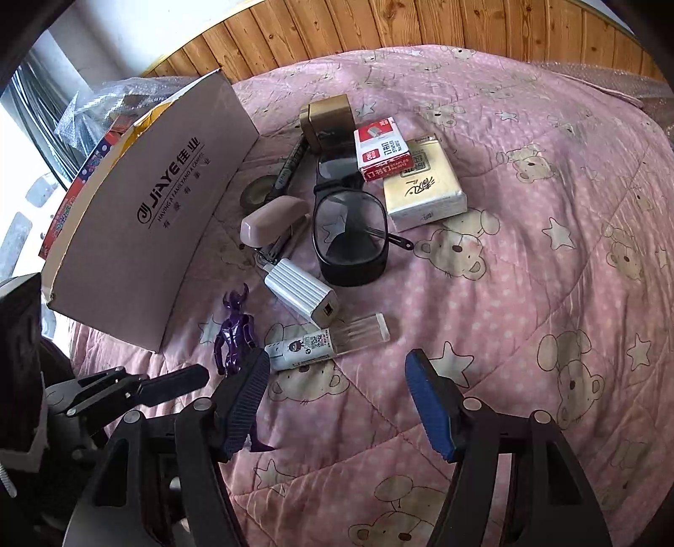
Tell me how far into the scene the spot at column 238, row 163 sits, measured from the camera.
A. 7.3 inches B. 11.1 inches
B. 11.1 inches
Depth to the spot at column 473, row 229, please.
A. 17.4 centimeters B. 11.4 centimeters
A. 17.4 centimeters
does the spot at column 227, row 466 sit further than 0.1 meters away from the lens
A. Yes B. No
A. Yes
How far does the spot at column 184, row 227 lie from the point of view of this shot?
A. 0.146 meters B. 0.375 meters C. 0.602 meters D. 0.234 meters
D. 0.234 meters
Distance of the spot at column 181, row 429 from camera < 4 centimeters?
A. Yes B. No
B. No
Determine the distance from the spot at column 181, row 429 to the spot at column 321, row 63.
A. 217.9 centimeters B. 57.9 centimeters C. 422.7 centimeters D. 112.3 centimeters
B. 57.9 centimeters
